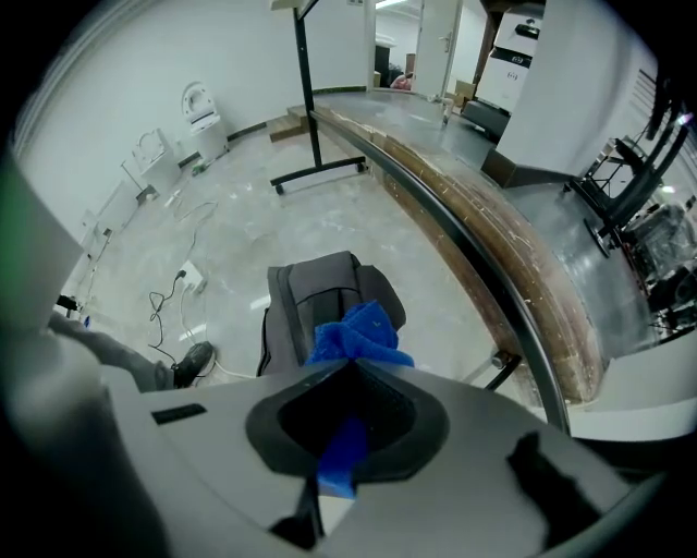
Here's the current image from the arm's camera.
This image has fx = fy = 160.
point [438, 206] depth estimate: 21.4 cm.
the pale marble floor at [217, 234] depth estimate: 71.8 cm.
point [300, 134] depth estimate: 134.1 cm.
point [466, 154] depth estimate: 54.1 cm.
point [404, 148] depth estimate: 55.9 cm.
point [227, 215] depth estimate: 78.7 cm.
